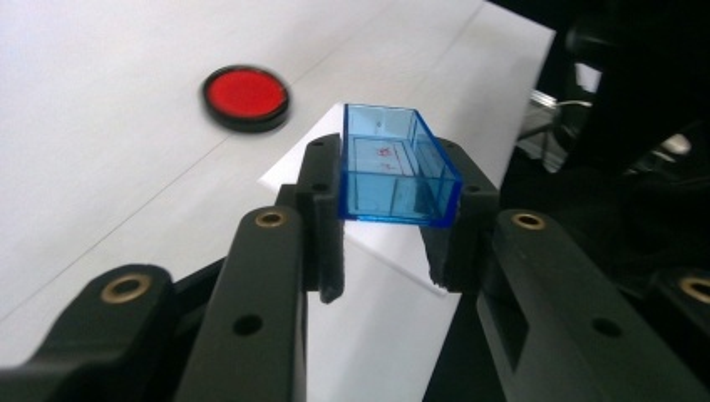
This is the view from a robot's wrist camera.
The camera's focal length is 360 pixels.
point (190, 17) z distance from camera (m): 0.347
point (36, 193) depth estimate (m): 0.215
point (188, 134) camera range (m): 0.265
